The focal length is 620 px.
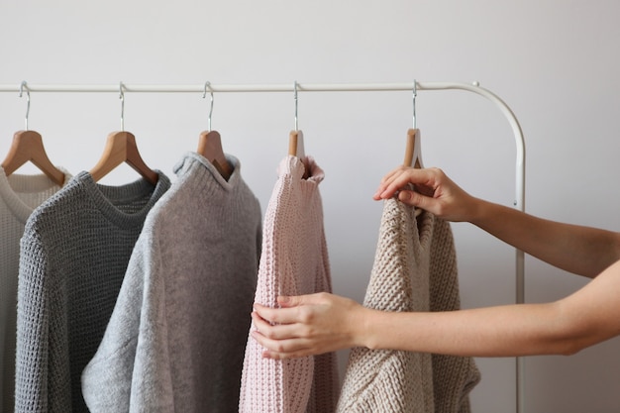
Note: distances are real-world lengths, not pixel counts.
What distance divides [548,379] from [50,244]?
1124mm

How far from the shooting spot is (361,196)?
4.70ft

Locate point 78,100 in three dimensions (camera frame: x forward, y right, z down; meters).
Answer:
(1.49, -0.56, -0.26)

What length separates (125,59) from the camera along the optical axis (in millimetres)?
1465

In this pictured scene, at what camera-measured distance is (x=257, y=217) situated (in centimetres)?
118

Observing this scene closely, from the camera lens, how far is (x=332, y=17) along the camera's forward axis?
141 centimetres

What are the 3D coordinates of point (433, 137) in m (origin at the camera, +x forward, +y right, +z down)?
(1.41, 0.28, -0.16)

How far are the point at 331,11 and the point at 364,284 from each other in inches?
25.1

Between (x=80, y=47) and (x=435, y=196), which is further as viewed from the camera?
(x=80, y=47)

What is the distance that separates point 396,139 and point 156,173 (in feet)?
1.86

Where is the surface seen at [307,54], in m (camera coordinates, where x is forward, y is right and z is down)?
(1.42, -0.01, -0.35)

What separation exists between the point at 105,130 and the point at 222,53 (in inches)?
13.6

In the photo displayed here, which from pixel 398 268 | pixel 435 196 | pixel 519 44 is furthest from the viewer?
pixel 519 44

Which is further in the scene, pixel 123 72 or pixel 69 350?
pixel 123 72

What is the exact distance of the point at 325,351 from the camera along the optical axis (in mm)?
822

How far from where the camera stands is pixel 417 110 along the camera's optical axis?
1.41 metres

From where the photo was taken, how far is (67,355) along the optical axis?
0.90 meters

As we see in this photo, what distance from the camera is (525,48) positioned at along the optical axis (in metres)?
1.38

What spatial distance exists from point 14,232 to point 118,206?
0.18 meters

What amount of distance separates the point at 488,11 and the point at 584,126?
0.34m

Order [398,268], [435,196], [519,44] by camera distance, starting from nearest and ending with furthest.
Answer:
[398,268] < [435,196] < [519,44]

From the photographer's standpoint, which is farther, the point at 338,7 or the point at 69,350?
the point at 338,7

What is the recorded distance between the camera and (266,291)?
82cm
